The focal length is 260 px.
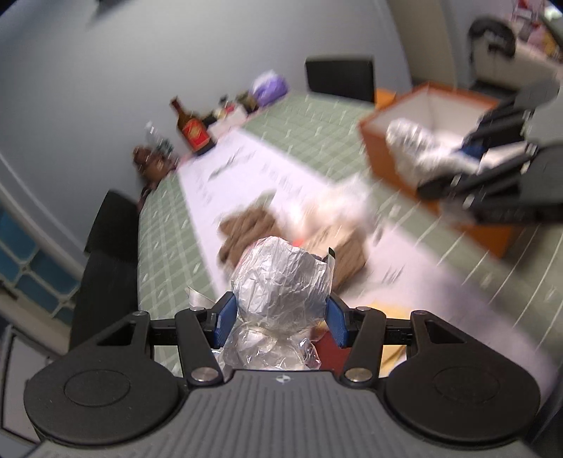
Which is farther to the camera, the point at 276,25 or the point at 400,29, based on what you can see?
the point at 400,29

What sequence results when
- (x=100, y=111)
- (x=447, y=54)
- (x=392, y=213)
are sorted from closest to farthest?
1. (x=392, y=213)
2. (x=100, y=111)
3. (x=447, y=54)

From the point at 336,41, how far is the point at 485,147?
1.304 meters

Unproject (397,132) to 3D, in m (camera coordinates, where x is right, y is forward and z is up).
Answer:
(0.080, 0.161, 0.070)

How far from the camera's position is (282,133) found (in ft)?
2.533

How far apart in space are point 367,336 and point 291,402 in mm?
38

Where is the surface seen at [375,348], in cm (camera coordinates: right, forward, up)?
(2.8, 7.1, -3.5)

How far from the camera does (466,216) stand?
0.434ft

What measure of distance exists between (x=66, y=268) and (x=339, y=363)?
1505 mm

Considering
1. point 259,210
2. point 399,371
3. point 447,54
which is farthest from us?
point 447,54

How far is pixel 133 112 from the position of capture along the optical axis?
86.8cm

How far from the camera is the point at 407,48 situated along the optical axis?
2001 millimetres

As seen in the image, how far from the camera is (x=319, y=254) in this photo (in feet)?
1.035

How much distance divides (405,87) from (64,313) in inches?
104.67

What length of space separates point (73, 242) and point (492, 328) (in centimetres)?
149.1

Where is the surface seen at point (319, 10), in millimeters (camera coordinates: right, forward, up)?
(181, 931, 1100)

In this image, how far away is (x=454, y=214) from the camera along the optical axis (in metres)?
0.147

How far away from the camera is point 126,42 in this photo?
69.5 centimetres

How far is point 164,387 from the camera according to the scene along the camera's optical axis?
5.2 cm

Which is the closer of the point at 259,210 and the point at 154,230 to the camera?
the point at 259,210

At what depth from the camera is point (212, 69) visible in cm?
92.4

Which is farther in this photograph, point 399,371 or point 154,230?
point 154,230

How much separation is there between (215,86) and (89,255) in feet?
2.736
